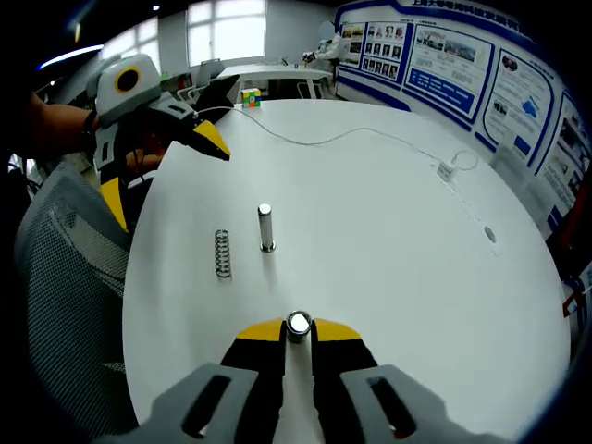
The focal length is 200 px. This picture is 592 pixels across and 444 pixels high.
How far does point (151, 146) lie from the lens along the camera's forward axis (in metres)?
0.173

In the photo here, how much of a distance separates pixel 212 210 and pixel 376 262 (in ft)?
0.686

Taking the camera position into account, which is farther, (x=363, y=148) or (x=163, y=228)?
(x=363, y=148)

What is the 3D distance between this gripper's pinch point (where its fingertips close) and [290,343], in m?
0.043

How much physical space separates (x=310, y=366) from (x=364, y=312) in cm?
7.2

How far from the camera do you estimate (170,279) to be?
169 mm

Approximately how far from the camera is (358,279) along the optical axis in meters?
0.187

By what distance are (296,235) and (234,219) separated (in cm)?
7.8

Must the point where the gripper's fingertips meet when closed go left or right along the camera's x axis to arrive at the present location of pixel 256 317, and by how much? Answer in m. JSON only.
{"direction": "left", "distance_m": 0.042}

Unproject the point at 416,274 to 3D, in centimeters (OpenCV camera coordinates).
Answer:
(13.6, 5.3, 19.3)

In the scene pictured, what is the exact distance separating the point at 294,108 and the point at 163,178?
42.8cm

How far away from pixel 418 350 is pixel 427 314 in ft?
0.139

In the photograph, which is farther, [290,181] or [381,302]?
[290,181]

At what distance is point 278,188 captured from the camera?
10.51 inches

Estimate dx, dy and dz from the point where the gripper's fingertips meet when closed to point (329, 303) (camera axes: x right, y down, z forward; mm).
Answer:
(24, 9, 45)

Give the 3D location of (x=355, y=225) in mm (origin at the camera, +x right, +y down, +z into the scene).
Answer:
(69, -4, 233)

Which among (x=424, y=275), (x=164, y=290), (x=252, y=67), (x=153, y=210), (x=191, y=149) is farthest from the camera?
(x=252, y=67)

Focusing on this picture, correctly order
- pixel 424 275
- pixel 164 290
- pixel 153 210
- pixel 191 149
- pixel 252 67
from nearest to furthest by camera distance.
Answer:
pixel 164 290 → pixel 424 275 → pixel 153 210 → pixel 191 149 → pixel 252 67

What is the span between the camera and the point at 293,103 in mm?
561

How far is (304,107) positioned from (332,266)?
534 millimetres

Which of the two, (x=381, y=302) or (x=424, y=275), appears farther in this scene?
(x=424, y=275)

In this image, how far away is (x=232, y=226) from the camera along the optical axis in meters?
0.220

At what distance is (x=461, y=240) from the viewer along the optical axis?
23.0 centimetres

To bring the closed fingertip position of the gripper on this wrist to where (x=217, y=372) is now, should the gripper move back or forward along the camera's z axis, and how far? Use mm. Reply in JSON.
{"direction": "back", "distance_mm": 78}

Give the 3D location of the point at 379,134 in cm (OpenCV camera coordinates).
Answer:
(21.0, -24.7, 43.9)

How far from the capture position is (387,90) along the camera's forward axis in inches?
85.70

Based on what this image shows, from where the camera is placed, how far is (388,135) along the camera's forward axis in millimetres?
438
